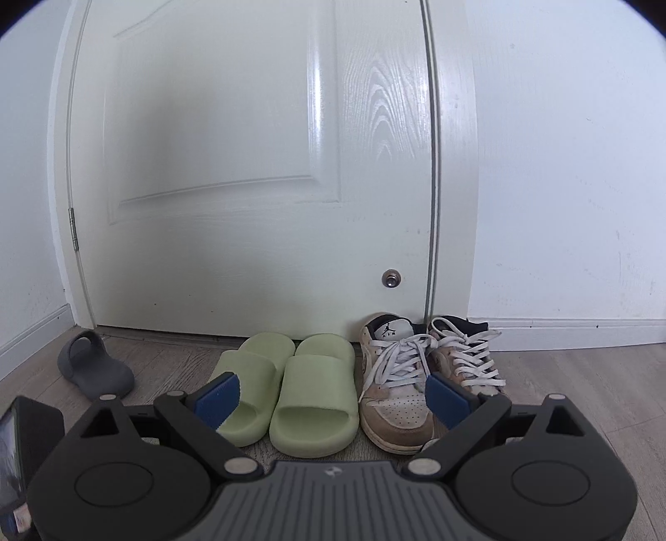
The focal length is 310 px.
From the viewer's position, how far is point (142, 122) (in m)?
0.443

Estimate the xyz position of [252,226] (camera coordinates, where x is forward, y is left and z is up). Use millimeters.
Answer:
(503, 134, 126)

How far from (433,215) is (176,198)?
45.0 cm

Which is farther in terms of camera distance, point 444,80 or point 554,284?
point 554,284

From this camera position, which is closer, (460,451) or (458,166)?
(460,451)

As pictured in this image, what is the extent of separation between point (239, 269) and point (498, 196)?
46.2 centimetres

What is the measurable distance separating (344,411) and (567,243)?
483mm

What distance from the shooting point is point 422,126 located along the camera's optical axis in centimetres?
40.7

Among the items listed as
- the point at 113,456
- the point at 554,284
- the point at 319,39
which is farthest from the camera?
the point at 554,284

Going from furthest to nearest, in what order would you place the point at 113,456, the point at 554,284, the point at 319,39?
the point at 554,284 > the point at 319,39 > the point at 113,456

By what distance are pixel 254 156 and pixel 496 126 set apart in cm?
39.7

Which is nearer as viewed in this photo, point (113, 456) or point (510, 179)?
point (113, 456)

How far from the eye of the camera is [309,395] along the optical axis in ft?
1.204

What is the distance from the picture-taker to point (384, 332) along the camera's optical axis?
44.8 cm

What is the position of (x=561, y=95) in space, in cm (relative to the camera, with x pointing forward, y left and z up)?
(34.1, -40.5, 36.3)

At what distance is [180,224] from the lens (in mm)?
517

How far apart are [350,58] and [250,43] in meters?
0.175

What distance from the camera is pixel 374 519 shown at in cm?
4.2

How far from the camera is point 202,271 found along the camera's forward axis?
0.548 meters

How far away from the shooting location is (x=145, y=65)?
15.52 inches

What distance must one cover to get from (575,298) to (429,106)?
1.467ft

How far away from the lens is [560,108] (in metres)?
0.352

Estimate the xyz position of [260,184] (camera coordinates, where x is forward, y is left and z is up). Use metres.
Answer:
(0.474, 0.117, 0.190)
